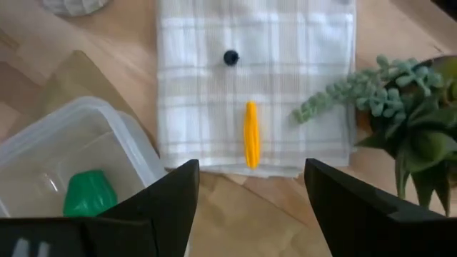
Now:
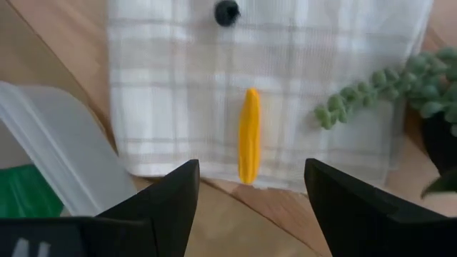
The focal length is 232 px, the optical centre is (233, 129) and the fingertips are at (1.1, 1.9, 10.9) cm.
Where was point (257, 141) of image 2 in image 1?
[257, 137]
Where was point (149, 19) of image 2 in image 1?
[184, 65]
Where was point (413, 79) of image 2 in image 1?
[351, 88]
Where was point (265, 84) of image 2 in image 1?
[258, 99]
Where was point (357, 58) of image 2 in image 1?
[314, 78]
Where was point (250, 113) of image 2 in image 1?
[250, 118]
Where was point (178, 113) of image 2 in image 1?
[203, 122]
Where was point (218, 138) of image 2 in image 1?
[230, 137]
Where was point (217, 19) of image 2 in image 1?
[225, 62]
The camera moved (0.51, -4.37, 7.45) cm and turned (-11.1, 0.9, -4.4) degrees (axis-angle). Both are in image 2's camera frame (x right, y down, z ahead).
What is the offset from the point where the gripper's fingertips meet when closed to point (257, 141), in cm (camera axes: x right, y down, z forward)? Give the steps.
Match in image 1: (257, 137)
Lens distortion: small
With the camera's turn undone = (257, 137) rotated by (11.1, -0.9, 4.4) degrees = (255, 94)
Parallax in y = 94 − 141 = -47 px
Pixels from centre = 94 − 129 = -35 px
Depth = (focal length × move down − pixels from centre × move ahead) ÷ parallax = (232 × (-4.37) − (-35) × 7.45) ÷ (-47) = (-1013.84 − (-260.75)) ÷ (-47) = -753.09 ÷ (-47) = 16.0 cm
Right of the camera = (x − centre x) × depth ÷ focal length = (257 − 233) × 16.0 ÷ 232 = 1.7 cm
Down from the camera = (y − centre y) × depth ÷ focal length = (141 − 129) × 16.0 ÷ 232 = 0.8 cm
Offset = (right, down, depth) − fingertips = (1.7, 0.8, 16.0) − (1.1, 1.9, 10.9) = (0.6, -1.1, 5.1) cm
Between the fingers? no
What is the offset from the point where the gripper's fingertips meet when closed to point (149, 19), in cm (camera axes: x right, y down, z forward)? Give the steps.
Match in image 1: (184, 65)
Lens distortion: small
With the camera's turn undone = (184, 65) rotated by (11.1, -0.9, 4.4) degrees = (183, 9)
Parallax in x = 183 − 149 = 34 px
Pixels from centre = 183 − 233 = -50 px
Depth = (focal length × move right − pixels from centre × move ahead) ÷ parallax = (232 × 0.51 − (-50) × 7.45) ÷ 34 = (118.32 − (-372.5)) ÷ 34 = 490.82 ÷ 34 = 14.4 cm
Right of the camera = (x − centre x) × depth ÷ focal length = (149 − 233) × 14.4 ÷ 232 = -5.2 cm
Down from the camera = (y − centre y) × depth ÷ focal length = (19 − 129) × 14.4 ÷ 232 = -6.8 cm
Offset = (right, down, depth) − fingertips = (-5.2, -6.8, 14.4) − (1.1, 1.9, 10.9) = (-6.3, -8.7, 3.5) cm
Between the fingers? no
